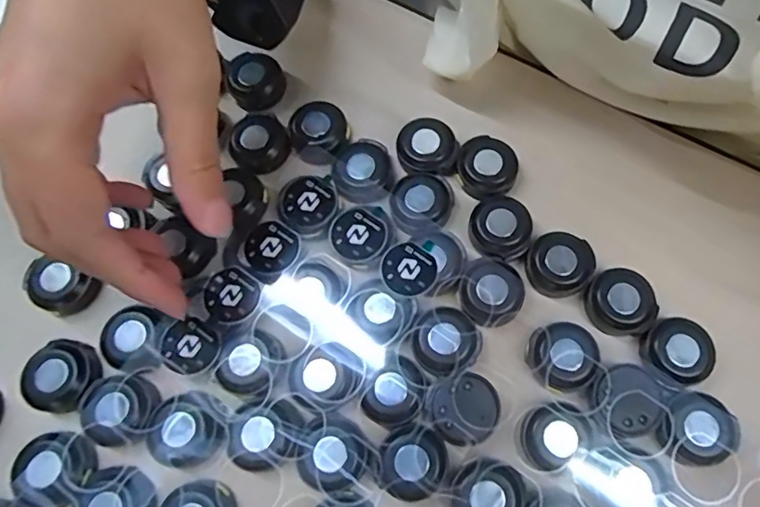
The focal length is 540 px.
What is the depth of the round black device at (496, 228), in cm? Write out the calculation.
Opposite edges: (503, 195), (503, 260)
Actual span ~ 3.0 cm
Span in the image = 260 - 195 = 65 px
Depth = focal length * actual span / span in the image = 540 * 3.0 / 65 = 24.9 cm
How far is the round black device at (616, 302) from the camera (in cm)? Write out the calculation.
Opposite edges: (583, 303), (657, 304)
Actual span ~ 3.3 cm
Span in the image = sqrt((657 - 583)**2 + (304 - 303)**2) = 74 px
Depth = focal length * actual span / span in the image = 540 * 3.3 / 74 = 24.1 cm
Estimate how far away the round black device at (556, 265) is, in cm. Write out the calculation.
Opposite edges: (525, 264), (596, 264)
Actual span ~ 3.3 cm
Span in the image = 596 - 525 = 71 px
Depth = focal length * actual span / span in the image = 540 * 3.3 / 71 = 25.1 cm
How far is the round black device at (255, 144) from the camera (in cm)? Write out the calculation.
Opposite edges: (227, 144), (290, 144)
Actual span ~ 3.1 cm
Span in the image = 290 - 227 = 63 px
Depth = focal length * actual span / span in the image = 540 * 3.1 / 63 = 26.6 cm
